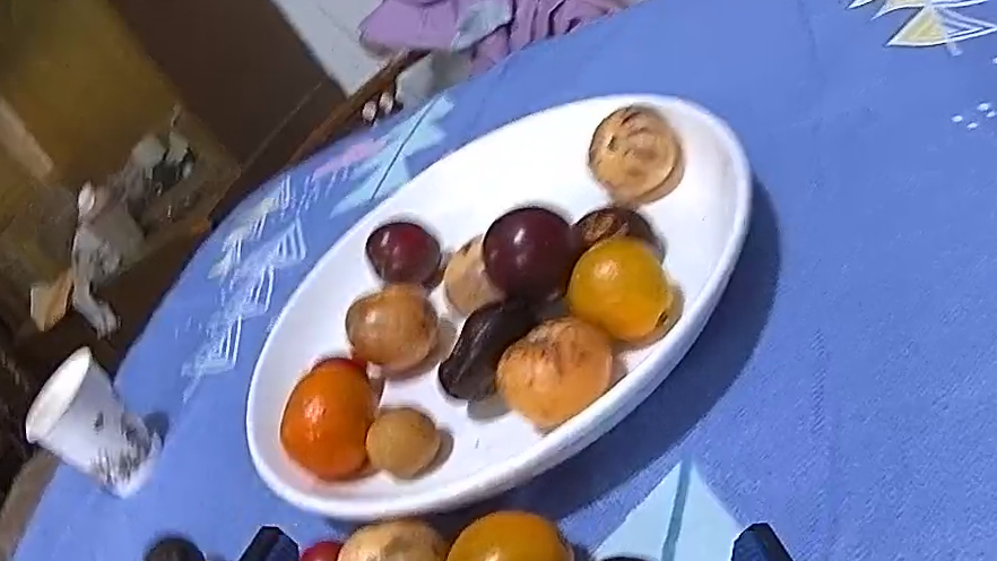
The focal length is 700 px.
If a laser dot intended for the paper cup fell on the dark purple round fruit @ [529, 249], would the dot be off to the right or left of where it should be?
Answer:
right
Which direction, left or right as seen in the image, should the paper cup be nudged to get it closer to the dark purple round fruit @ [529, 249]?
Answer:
right
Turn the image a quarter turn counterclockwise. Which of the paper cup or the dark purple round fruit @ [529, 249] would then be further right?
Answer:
the paper cup
